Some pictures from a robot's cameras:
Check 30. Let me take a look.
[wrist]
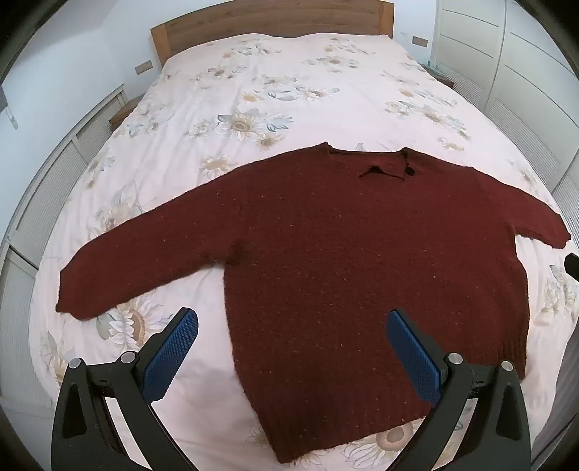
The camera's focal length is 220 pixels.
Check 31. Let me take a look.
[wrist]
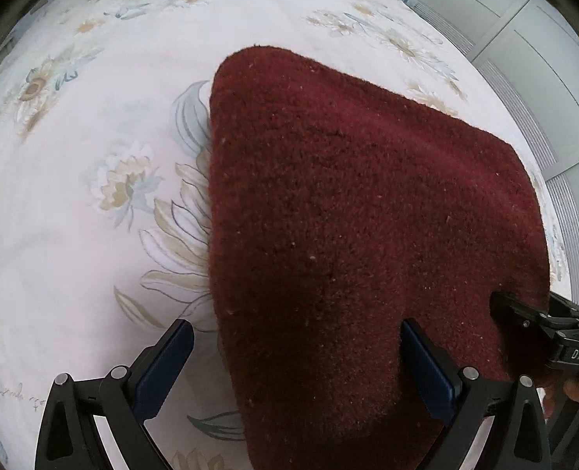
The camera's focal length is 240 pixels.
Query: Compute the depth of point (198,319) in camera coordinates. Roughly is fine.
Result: Depth: 11 cm.
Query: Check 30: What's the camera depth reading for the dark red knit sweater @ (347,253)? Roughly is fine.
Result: That's 28 cm.
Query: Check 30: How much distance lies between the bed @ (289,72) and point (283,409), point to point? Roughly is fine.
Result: 101 cm or so.
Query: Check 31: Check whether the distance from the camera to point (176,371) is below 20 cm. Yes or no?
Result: yes
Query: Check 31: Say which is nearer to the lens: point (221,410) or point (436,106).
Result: Point (221,410).
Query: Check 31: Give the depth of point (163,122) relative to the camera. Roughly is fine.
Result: I'd say 14 cm.
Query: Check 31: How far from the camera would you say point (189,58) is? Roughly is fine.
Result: About 16 cm.
